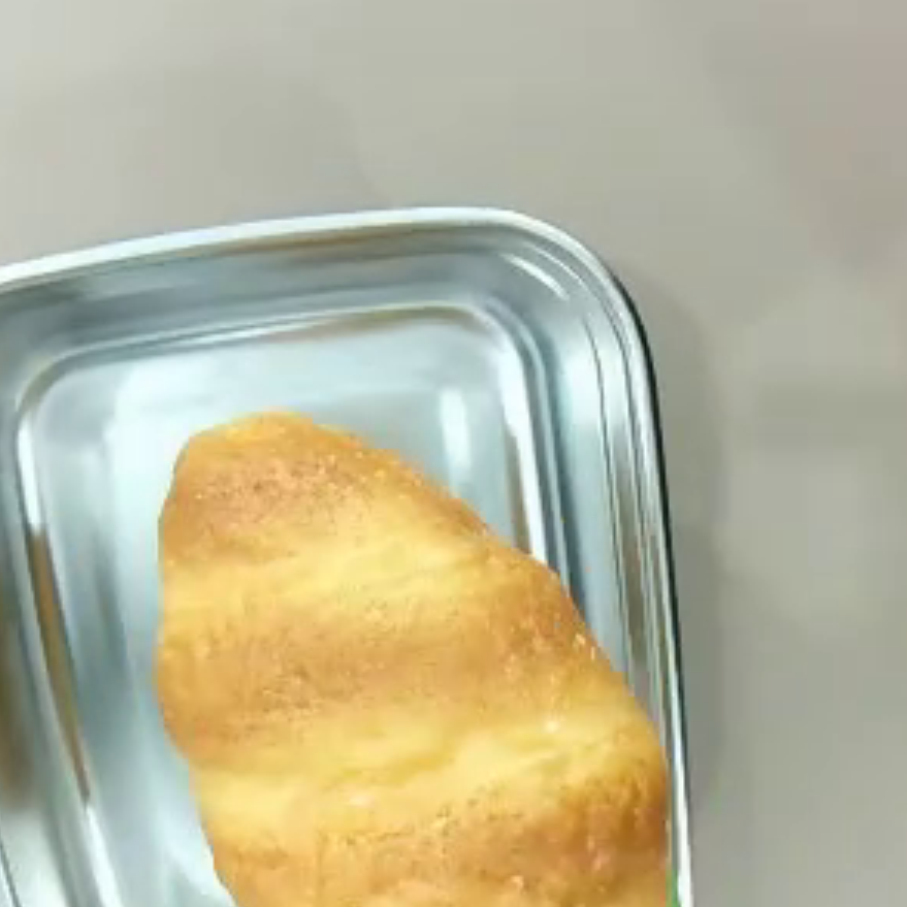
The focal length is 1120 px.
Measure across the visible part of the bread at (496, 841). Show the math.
Physical size ≈ 4.8 cm
Edge pixels: (227, 893), (671, 808)
Size in the image = √((671 − 227)² + (893 − 808)²) = 452 px
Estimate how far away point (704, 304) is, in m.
0.229
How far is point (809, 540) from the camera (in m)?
0.241
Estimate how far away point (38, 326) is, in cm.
18.0
